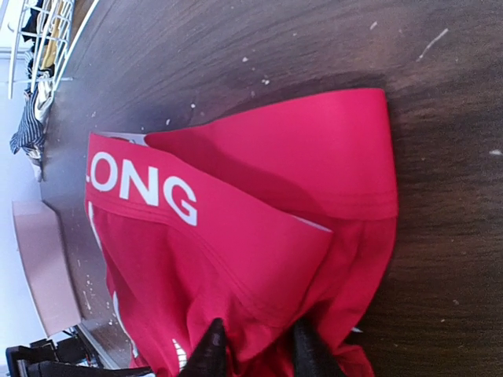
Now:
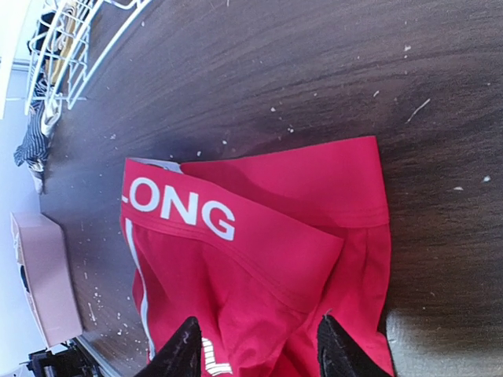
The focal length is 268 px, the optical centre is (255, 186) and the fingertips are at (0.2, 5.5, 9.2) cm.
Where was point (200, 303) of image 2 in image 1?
[164, 299]
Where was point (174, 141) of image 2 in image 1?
[145, 111]
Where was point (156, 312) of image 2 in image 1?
[124, 305]
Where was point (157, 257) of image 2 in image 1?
[117, 244]
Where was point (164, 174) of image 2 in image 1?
[123, 147]
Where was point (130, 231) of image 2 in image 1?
[92, 214]
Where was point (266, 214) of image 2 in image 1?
[229, 195]
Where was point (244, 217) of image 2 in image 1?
[205, 198]
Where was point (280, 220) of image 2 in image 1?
[246, 202]
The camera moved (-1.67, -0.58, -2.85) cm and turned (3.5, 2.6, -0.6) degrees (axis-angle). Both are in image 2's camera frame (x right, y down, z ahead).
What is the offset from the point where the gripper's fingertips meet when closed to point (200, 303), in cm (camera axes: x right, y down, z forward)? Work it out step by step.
Match in image 1: (164, 299)
Lens distortion: large, but it mostly cancels out here
Without the rotation = (164, 299) rotated by (-3.5, -2.6, 0.6) degrees = (146, 320)
Parallax in x = 146 − 200 = -54 px
Pixels from centre = 146 − 255 = -109 px
Depth = (focal length × move right − pixels from centre × move ahead) ÷ parallax = (268 × (-1.67) − (-109) × (-2.85)) ÷ (-54) = (-447.56 − 310.65) ÷ (-54) = -758.21 ÷ (-54) = 14.0 cm
Right of the camera ≈ -3.2 cm
Down from the camera ≈ 6.7 cm
From the fingertips = (right, down, depth) − fingertips = (-3.2, 6.7, 14.0) − (0.2, 5.5, 9.2) = (-3.4, 1.2, 4.8) cm
Between the fingers? no
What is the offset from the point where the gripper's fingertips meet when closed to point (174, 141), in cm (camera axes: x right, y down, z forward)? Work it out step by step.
Match in image 1: (145, 111)
Lens distortion: too large to triangulate
Depth ≈ 17.3 cm
Right of the camera ≈ -5.4 cm
Down from the camera ≈ -3.0 cm
From the fingertips = (right, down, depth) − fingertips = (-5.4, -3.0, 17.3) − (0.2, 5.5, 9.2) = (-5.6, -8.5, 8.1) cm
Between the fingers? no
